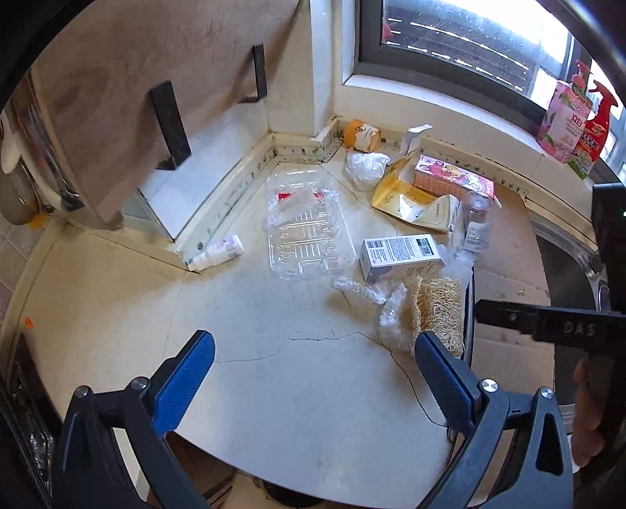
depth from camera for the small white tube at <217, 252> 27.3 centimeters
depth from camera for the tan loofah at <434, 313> 21.3 centimeters
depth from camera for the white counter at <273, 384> 21.6 centimeters
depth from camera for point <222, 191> 30.8 centimeters
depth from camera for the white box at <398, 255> 24.8 centimeters
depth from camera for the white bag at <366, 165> 32.8 centimeters
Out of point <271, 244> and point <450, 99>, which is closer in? point <271, 244>
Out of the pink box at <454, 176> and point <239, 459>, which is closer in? point <239, 459>
